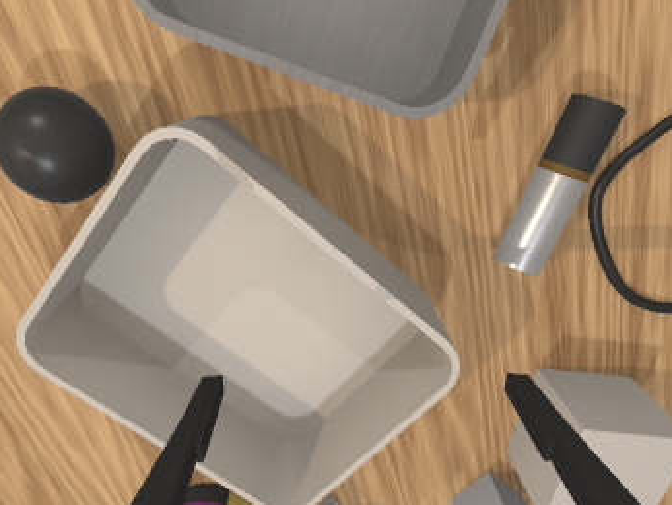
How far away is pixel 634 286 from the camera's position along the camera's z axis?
0.812 feet

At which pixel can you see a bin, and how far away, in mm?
(237, 317), 241 mm

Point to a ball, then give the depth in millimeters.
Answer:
[53,144], 176 millimeters

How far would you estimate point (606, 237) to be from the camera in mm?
239

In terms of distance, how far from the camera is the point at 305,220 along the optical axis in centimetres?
17.9

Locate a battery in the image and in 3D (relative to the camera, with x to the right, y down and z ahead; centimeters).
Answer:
(558, 181), at (8.8, -2.6, 21.0)

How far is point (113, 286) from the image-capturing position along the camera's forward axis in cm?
23.3

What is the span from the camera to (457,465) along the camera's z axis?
0.916 feet

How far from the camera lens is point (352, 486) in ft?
0.925
